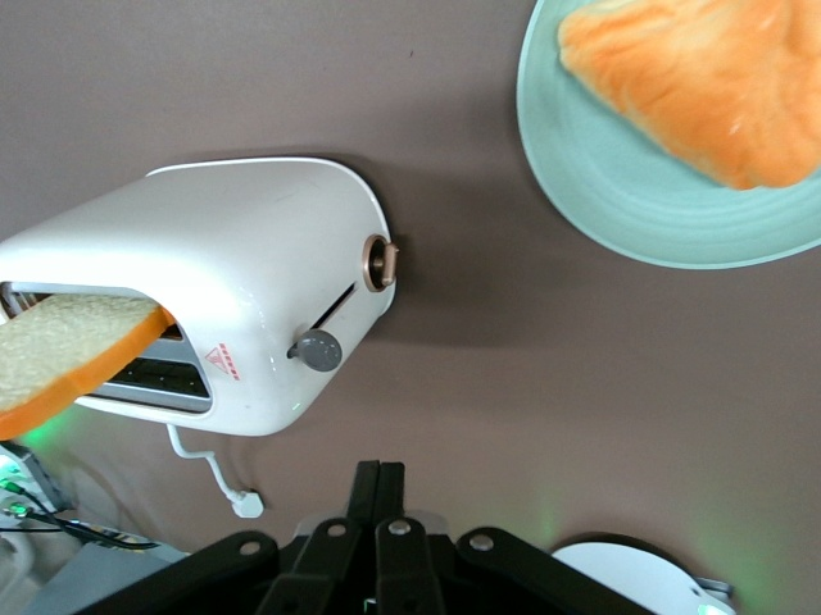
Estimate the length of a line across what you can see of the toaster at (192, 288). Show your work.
Actual span ≈ 21.0 cm
Opposite edges: (107, 411), (284, 158)
Apparent span = sqrt((284 - 107)^2 + (411 - 158)^2) = 309 px
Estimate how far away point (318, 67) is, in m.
0.32
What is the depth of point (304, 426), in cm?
53.7
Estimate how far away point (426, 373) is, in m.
0.44
